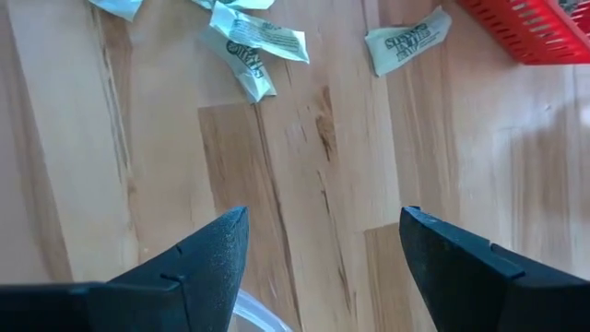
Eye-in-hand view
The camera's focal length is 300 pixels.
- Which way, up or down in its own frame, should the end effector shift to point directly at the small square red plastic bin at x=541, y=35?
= up
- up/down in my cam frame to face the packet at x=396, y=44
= up
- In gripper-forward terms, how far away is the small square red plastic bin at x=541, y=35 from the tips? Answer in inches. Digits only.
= 4.8
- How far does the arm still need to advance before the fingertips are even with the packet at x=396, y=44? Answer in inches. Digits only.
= 5.2
